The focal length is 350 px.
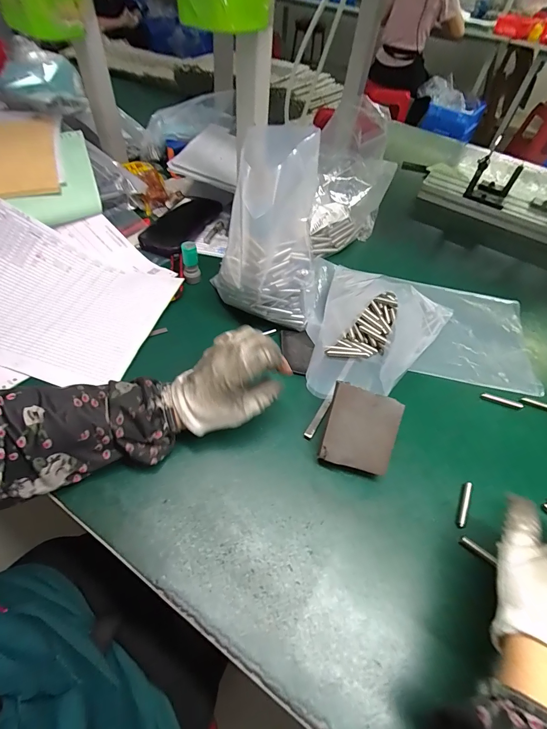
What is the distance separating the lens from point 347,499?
1.144 feet

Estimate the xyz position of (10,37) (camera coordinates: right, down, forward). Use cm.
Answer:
(-94.3, -117.2, 123.8)

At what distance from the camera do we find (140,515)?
0.322 meters

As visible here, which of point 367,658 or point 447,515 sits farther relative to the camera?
point 447,515

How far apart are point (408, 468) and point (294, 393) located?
15.2 centimetres

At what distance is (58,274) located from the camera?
0.503 m

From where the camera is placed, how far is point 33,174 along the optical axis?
1.612 feet

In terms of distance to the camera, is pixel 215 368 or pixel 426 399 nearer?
pixel 215 368

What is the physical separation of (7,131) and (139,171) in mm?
199

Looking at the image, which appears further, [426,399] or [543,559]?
[426,399]

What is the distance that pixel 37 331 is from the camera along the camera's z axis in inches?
17.51

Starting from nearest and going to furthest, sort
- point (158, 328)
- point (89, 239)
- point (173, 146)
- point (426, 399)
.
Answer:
point (426, 399) < point (158, 328) < point (89, 239) < point (173, 146)

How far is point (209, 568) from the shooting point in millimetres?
302

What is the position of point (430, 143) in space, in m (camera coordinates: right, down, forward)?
(0.414, -0.582, 0.909)

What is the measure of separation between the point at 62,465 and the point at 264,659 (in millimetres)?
233

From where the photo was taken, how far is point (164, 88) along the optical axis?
3.848 feet

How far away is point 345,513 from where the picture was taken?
1.111 feet

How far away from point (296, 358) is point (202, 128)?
621 mm

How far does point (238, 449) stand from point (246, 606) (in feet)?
0.459

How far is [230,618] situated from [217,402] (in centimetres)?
17.8

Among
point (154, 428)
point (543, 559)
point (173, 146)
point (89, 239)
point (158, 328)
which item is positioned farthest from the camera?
point (173, 146)

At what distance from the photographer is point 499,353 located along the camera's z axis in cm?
49.0

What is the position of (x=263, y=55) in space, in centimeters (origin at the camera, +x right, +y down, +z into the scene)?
(-1.2, -34.7, 38.8)
